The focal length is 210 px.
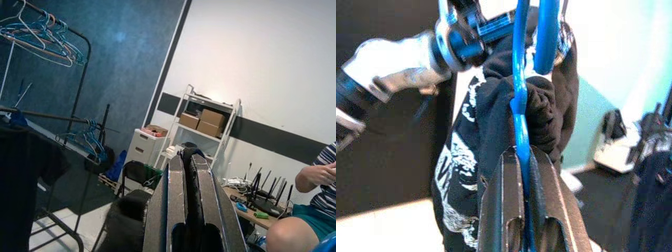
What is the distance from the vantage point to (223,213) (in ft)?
0.232

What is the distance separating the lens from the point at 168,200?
0.233 ft

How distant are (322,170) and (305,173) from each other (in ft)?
0.322

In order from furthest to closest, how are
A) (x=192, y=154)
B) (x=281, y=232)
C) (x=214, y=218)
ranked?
(x=281, y=232) > (x=192, y=154) > (x=214, y=218)

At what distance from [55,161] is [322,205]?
4.230 feet

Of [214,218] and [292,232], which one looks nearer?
[214,218]

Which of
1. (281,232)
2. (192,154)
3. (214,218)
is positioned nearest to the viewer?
(214,218)

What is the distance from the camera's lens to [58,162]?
35.31 inches

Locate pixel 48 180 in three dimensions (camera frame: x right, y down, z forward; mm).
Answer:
(-505, 230, 883)

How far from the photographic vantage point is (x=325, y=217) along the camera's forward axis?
1.032 m

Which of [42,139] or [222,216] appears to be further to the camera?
[42,139]

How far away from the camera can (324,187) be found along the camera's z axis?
1.074 m

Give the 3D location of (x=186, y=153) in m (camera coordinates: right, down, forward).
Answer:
(0.008, 0.013, 0.098)

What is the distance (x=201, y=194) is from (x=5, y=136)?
37.17 inches

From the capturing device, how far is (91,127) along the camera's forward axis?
4.057ft

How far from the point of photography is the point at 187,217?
77 mm

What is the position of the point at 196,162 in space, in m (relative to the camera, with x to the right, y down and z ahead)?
(0.011, 0.016, 0.091)

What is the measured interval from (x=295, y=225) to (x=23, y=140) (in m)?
1.155

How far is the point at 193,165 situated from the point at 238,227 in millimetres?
30

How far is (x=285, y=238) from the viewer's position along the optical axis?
83.8 centimetres

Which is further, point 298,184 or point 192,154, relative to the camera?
point 298,184

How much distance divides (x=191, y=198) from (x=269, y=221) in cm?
134.1

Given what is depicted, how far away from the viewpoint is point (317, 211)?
3.497ft
